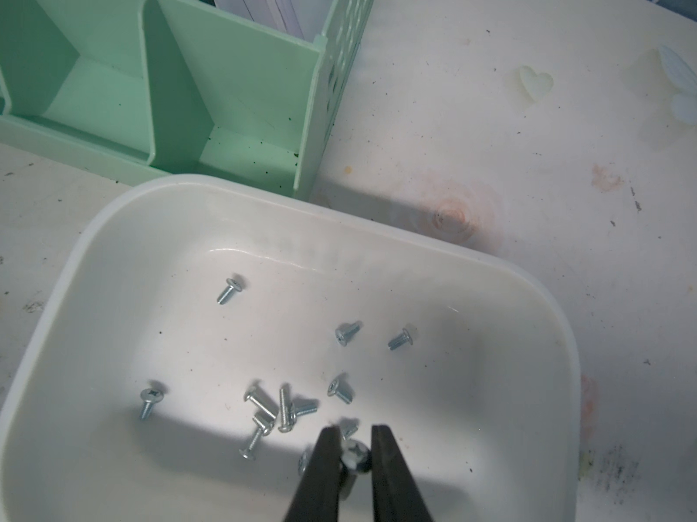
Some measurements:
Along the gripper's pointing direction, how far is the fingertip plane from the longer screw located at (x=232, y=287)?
11.1 cm
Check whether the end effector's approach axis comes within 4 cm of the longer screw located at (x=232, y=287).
no
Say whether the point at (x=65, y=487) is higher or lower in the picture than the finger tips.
lower
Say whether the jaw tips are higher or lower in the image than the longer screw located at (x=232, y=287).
lower
